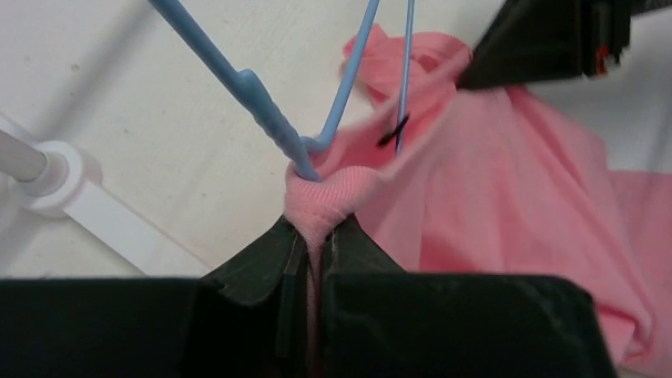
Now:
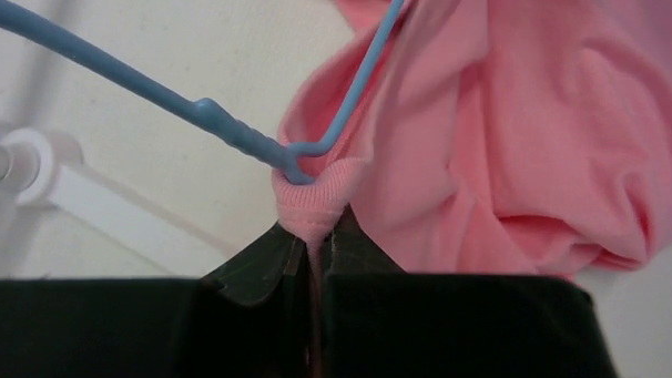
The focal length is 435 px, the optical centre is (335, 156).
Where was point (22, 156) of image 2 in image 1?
[55, 164]
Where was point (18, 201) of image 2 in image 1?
[33, 205]
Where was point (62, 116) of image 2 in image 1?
[90, 139]
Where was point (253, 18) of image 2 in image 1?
[288, 94]
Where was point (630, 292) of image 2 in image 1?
hidden
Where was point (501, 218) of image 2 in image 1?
hidden
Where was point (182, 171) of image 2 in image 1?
[198, 207]
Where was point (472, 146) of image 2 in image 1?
[457, 223]
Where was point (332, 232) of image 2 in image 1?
on the gripper
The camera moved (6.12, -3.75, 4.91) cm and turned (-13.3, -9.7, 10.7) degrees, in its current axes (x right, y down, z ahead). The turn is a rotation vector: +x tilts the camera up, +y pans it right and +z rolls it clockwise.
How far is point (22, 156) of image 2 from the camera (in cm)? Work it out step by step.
In image 1: (55, 164)
Lens distortion: small
Corrected for the turn = (55, 164) rotated by (13.3, 9.7, -10.7) degrees = (144, 108)
Disparity in x = 144 - 22 = 122 px
Pixels from centre = 144 - 335 = -191 px
Depth = (focal length · move right - pixels from centre · move ahead) / disparity = (435 · 6.12 - (-191) · 4.91) / 122 = (2662.2 - (-937.81)) / 122 = 3600.01 / 122 = 29.5 cm
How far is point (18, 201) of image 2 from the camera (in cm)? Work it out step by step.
In image 1: (33, 205)
Lens distortion: small
Corrected for the turn = (33, 205) rotated by (13.3, 9.7, -10.7) degrees = (138, 147)
Disparity in x = 138 - 18 = 120 px
Pixels from centre = 138 - 335 = -197 px
Depth = (focal length · move right - pixels from centre · move ahead) / disparity = (435 · 6.12 - (-197) · 4.91) / 120 = (2662.2 - (-967.27)) / 120 = 3629.47 / 120 = 30.2 cm
